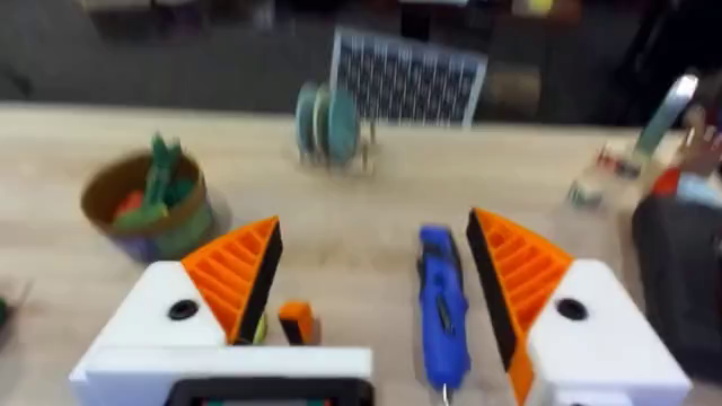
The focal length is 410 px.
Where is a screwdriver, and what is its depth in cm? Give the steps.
Pixel: (442, 300)
Opposite edges: (421, 316), (465, 313)
Span in the image = √((465 - 421)² + (316 - 313)²) = 44 px
True span ≈ 4.9 cm
Distance from the camera = focal length × true span / span in the image = 410 × 4.9 / 44 = 45.7 cm
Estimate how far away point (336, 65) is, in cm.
174.5
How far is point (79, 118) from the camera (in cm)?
75.9
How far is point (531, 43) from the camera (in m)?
2.573
